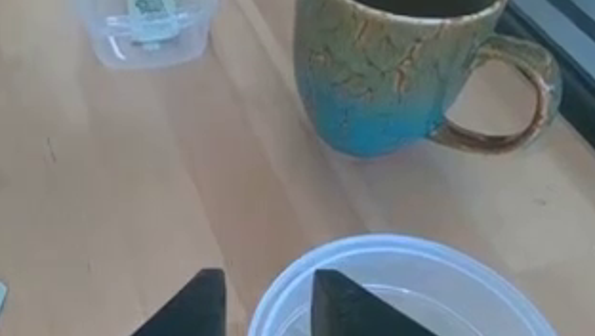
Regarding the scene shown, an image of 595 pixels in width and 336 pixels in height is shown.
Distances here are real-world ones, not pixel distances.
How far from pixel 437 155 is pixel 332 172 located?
2.61 inches

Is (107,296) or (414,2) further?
(414,2)

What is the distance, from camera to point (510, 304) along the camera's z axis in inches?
8.95

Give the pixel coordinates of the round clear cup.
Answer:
(481, 314)

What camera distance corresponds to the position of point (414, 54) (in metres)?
0.300

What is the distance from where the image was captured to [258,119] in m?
0.394

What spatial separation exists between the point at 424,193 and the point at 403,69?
0.091m

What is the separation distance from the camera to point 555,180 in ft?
1.273

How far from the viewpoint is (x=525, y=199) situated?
376mm

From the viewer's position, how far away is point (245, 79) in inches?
16.43

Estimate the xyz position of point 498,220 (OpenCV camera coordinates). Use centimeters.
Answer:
(11.0, 3.0, 36.3)

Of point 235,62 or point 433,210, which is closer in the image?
point 433,210

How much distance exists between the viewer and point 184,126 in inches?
15.02

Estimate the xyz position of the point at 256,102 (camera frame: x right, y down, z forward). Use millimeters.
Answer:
(-28, -42, 404)

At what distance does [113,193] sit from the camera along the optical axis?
341 millimetres

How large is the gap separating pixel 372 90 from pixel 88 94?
0.187m

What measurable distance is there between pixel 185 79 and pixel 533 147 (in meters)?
0.223

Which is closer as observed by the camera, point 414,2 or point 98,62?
point 414,2
